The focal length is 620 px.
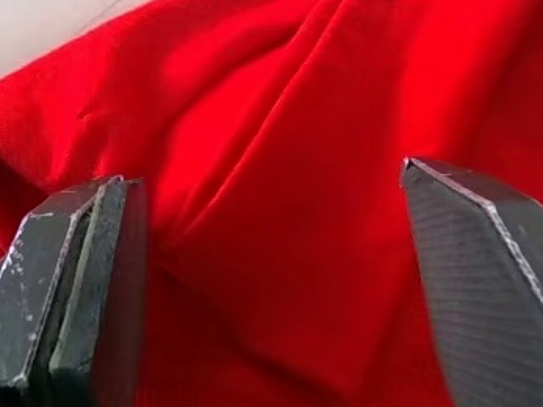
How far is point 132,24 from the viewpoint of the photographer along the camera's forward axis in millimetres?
108

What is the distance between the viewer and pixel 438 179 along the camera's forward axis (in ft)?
0.287

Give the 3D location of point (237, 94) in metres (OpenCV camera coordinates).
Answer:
(-0.006, -0.020, 0.114)

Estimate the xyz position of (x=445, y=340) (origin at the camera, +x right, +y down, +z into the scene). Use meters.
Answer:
(0.023, 0.018, 0.085)

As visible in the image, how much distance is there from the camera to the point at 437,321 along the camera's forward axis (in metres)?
0.088

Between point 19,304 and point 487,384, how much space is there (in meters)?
0.053

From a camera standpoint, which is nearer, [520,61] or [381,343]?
[381,343]

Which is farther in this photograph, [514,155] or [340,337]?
[514,155]

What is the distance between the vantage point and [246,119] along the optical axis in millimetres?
109

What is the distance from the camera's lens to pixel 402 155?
0.392ft

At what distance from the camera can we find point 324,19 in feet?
0.409

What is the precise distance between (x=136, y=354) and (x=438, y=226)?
44 millimetres

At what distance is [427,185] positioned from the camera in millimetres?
91

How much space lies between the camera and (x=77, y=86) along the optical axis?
0.098m

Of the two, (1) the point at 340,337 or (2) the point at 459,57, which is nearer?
(1) the point at 340,337

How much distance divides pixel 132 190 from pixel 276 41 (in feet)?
0.183

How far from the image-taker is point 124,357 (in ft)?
0.239

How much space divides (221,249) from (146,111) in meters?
0.027

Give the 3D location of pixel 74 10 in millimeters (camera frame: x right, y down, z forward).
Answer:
(-44, -43, 131)

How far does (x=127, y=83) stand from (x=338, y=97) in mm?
40
